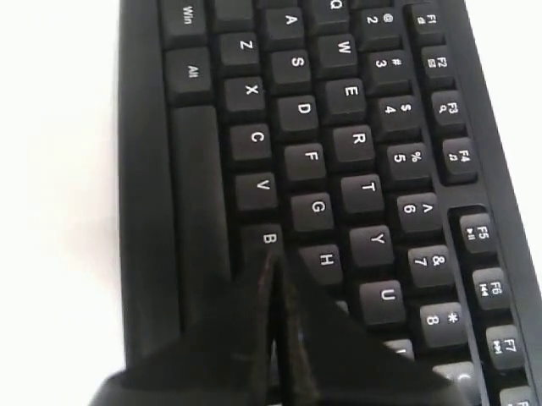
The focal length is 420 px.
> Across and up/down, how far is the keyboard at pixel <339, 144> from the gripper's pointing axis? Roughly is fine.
24 millimetres to the right; 35 millimetres up
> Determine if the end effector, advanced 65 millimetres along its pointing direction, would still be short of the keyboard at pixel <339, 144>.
No
